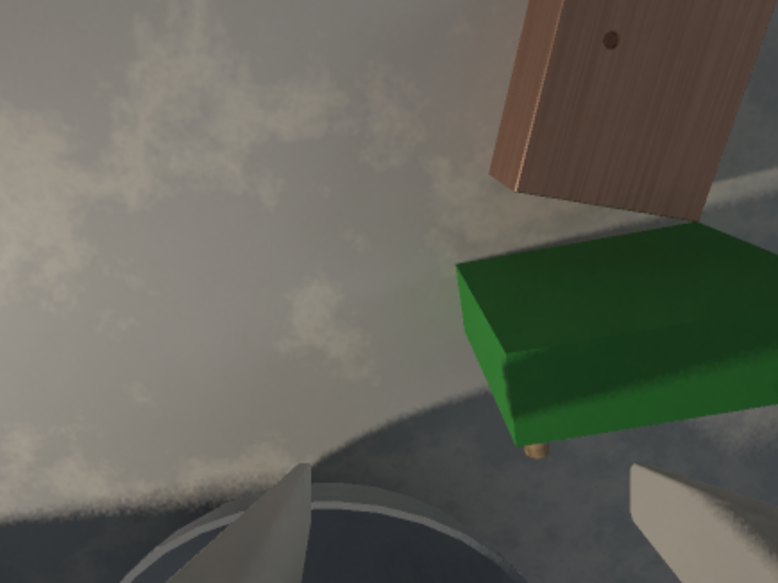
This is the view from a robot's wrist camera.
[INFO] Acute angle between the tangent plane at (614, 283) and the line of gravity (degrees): 0°
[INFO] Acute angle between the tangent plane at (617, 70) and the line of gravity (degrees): 90°
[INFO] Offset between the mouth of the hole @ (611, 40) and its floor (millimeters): 3 mm
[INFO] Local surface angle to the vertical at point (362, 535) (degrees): 89°
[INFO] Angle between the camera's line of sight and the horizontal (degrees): 69°
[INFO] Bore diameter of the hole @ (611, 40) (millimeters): 5 mm
